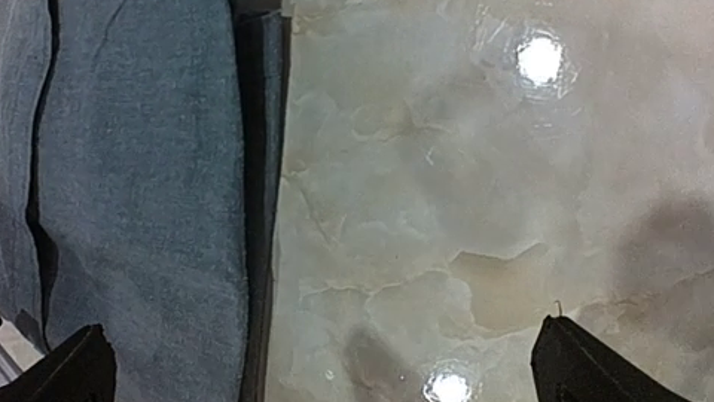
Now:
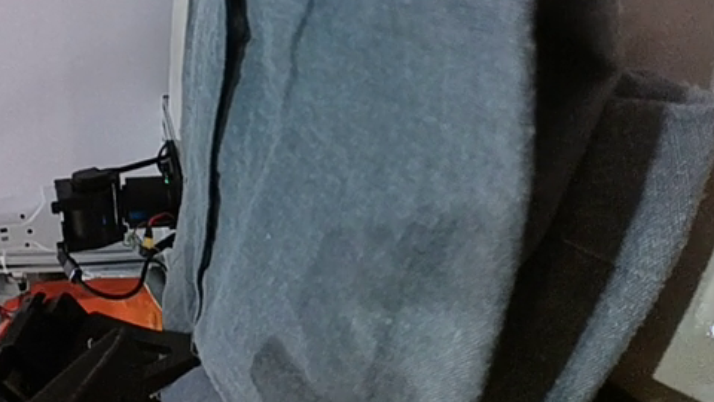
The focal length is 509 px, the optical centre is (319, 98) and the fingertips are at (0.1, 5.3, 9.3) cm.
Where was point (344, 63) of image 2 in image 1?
[143, 17]
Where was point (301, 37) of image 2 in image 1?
[116, 17]
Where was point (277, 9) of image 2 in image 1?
[98, 10]
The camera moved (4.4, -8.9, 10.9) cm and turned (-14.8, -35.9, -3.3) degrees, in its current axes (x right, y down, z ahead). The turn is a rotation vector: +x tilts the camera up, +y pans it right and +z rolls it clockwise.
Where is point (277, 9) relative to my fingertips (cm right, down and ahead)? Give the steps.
Same point in image 1: (98, 10)
Lens distortion: too large to triangulate
Estimated depth: about 10.7 cm
Right of the camera = (x - centre x) * depth / focal length = (277 - 319) * 10.7 / 509 = -0.9 cm
Down from the camera = (y - centre y) * depth / focal length = (9 - 98) * 10.7 / 509 = -1.9 cm
Offset = (right, down, depth) - fingertips = (-0.9, -1.9, 10.7) - (0.1, 5.3, 9.3) = (-1.0, -7.2, 1.4) cm
Between the fingers? no
